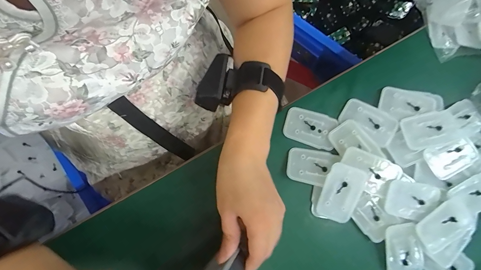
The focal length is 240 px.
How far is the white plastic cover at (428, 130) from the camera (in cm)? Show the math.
Edge pixels: (404, 138), (460, 125)
Real size: about 7.3 cm
Size in pixels = sqrt((460 - 404)^2 + (138 - 125)^2) = 57 px
Distance = focal length * real size / size in pixels = 240 * 7.3 / 57 = 30.7 cm
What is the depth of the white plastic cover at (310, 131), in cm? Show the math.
Edge pixels: (282, 132), (333, 146)
Real size: about 6.9 cm
Size in pixels = sqrt((333 - 282)^2 + (146 - 132)^2) = 53 px
Distance = focal length * real size / size in pixels = 240 * 6.9 / 53 = 31.2 cm
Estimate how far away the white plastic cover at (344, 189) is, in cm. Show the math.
Edge pixels: (352, 166), (330, 219)
Real size: about 7.0 cm
Size in pixels = sqrt((352 - 330)^2 + (219 - 166)^2) = 57 px
Distance = focal length * real size / size in pixels = 240 * 7.0 / 57 = 29.5 cm
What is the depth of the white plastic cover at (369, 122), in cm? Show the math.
Edge pixels: (344, 106), (393, 135)
Real size: about 7.5 cm
Size in pixels = sqrt((393 - 344)^2 + (135 - 106)^2) = 57 px
Distance = focal length * real size / size in pixels = 240 * 7.5 / 57 = 31.6 cm
